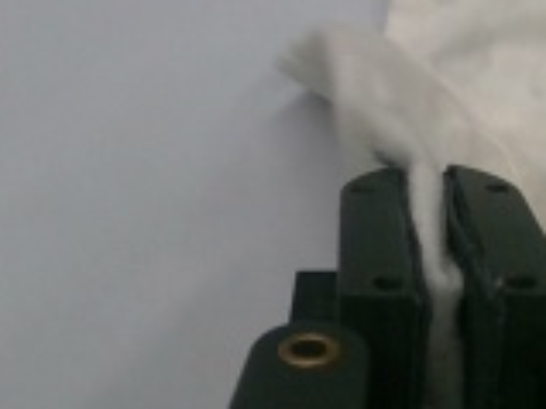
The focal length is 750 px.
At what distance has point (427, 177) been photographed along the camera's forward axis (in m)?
0.119

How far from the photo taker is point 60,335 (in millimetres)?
155

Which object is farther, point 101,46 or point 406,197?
point 101,46

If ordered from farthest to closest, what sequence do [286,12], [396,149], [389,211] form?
[286,12]
[396,149]
[389,211]

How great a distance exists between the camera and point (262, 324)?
0.484 feet

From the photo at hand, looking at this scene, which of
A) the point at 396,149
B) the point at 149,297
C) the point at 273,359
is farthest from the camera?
the point at 149,297

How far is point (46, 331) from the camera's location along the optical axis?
0.156m

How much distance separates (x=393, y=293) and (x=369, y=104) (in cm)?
6.7

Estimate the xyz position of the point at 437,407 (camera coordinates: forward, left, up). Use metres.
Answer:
(0.093, -0.021, -0.026)

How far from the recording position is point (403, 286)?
0.260 ft

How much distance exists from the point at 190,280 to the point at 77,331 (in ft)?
0.080

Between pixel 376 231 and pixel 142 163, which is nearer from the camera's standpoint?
pixel 376 231

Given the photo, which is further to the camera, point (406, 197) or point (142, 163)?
point (142, 163)

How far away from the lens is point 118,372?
14.7 centimetres

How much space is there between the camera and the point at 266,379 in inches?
2.72

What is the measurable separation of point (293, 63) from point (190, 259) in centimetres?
5.3

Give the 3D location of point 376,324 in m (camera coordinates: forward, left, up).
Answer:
(0.078, -0.011, -0.013)

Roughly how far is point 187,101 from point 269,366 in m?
0.124

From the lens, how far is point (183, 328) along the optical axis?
150 mm

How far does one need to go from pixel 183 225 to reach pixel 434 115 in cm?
5.9

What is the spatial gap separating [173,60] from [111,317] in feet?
0.242

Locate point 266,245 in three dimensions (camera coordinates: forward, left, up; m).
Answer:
(0.158, 0.001, -0.009)

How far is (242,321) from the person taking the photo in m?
0.149
